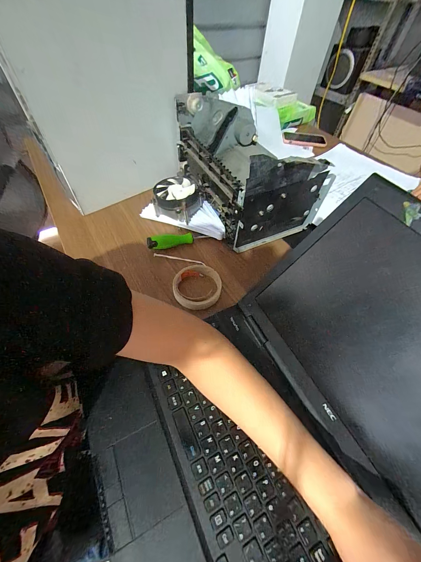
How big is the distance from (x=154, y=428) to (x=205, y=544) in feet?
0.382

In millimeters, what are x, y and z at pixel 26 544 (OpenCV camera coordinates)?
(-161, 230, 197)

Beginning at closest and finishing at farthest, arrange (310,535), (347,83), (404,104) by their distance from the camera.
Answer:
(310,535), (404,104), (347,83)

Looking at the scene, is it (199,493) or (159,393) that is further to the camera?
(159,393)

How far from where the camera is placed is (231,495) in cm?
24.5

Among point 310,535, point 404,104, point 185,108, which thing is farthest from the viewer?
point 404,104

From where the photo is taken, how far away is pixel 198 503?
239mm

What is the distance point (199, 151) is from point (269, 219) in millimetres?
208

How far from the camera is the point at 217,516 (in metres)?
0.234

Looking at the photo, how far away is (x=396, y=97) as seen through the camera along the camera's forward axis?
1.303 metres

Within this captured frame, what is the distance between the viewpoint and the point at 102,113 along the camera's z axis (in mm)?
455

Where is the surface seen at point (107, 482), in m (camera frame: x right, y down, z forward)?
(-0.113, 0.222, 0.247)

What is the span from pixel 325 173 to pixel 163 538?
57.1cm

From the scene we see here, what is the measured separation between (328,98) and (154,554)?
7.834 ft

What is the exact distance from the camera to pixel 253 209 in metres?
0.409

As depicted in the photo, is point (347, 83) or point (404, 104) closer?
point (404, 104)

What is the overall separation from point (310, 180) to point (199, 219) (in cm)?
23.7

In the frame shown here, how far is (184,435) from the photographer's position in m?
0.274

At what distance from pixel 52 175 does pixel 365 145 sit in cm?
191.5

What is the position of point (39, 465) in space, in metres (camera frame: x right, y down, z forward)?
(-0.177, 0.191, 0.233)

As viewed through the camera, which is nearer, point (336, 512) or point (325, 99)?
point (336, 512)

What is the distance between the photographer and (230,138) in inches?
23.15

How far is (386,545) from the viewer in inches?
6.87
